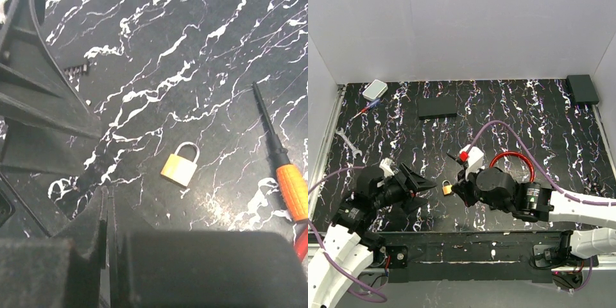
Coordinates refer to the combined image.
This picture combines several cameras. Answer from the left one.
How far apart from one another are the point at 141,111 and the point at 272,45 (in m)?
0.201

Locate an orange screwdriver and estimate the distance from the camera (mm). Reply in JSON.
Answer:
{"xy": [289, 180], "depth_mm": 330}

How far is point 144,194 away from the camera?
0.363m

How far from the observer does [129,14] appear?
456mm

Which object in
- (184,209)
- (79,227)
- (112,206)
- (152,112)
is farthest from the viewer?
(152,112)

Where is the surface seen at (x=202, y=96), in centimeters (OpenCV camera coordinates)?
(6.5, -7.9, 39.8)

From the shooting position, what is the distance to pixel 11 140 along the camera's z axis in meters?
0.240

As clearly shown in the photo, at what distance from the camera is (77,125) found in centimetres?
18.1

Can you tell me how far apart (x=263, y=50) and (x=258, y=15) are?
60 mm

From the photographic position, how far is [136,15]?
45.5 centimetres

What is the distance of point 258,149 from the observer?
1.207 ft

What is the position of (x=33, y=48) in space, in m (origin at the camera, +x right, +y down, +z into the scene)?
(-0.084, -0.074, 0.186)

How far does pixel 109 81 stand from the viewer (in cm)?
42.2

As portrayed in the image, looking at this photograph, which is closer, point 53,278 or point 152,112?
point 53,278

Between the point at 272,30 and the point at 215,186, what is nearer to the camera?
the point at 215,186

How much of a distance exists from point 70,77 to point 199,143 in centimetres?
22.7

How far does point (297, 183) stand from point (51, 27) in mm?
444

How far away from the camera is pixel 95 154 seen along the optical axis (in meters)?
0.387
